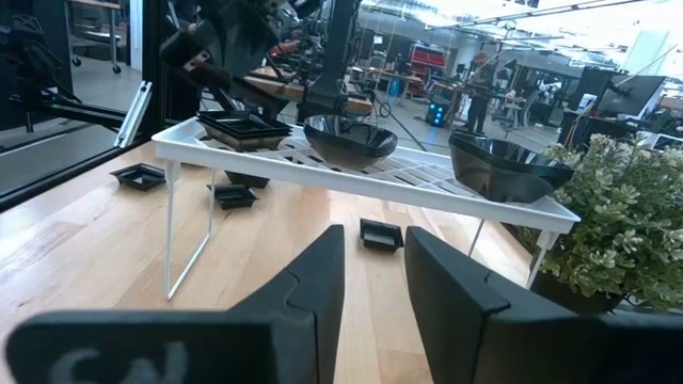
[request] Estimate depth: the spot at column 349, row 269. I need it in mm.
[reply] Approximately 418 millimetres
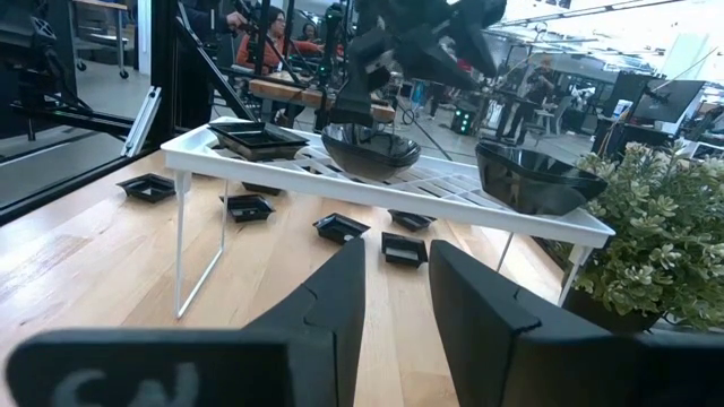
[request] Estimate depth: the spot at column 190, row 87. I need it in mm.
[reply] Approximately 568 millimetres
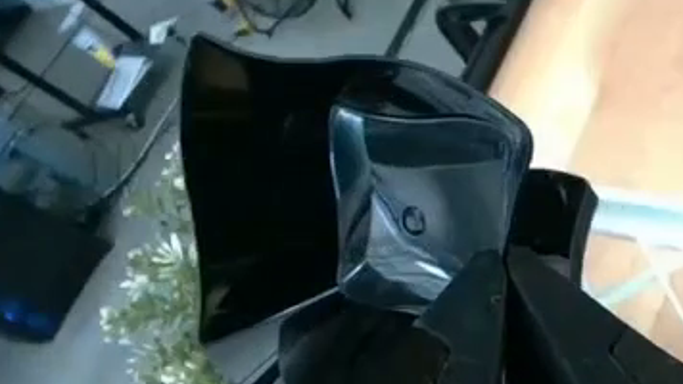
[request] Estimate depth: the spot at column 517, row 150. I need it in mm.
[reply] Approximately 120 millimetres
